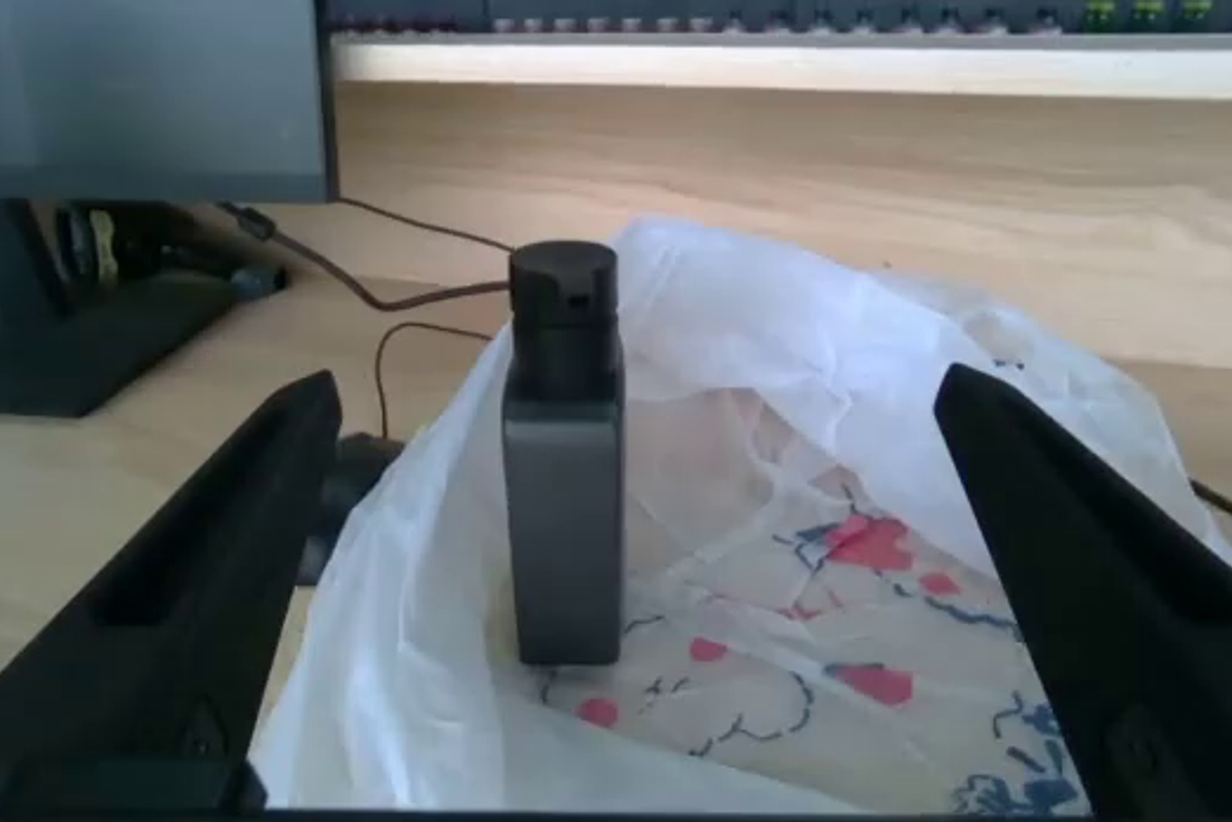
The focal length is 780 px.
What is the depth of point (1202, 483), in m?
0.37
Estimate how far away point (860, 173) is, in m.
0.48
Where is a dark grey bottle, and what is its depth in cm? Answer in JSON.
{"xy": [562, 485], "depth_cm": 23.3}
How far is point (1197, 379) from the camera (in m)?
0.46
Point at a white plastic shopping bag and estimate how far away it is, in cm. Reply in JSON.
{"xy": [850, 379], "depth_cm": 35.9}
